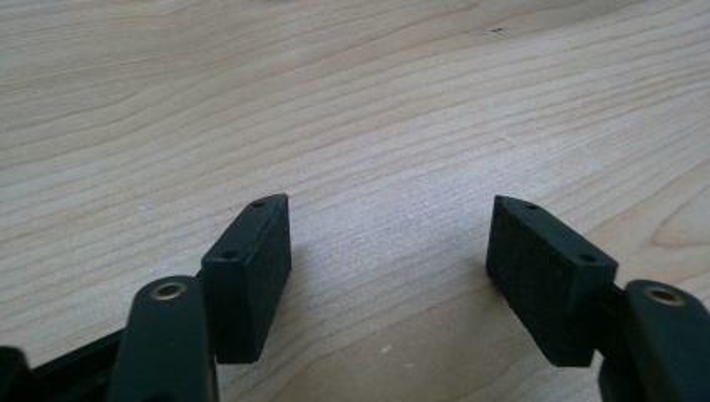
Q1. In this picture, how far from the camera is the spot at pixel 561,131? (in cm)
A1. 13.4 cm

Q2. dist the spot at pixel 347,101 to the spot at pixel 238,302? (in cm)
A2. 9.6 cm

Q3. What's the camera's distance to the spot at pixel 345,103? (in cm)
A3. 14.1 cm

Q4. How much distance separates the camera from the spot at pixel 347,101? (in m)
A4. 0.141 m

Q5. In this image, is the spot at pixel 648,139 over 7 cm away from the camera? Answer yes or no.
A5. Yes

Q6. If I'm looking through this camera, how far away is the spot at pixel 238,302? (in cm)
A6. 6.6 cm

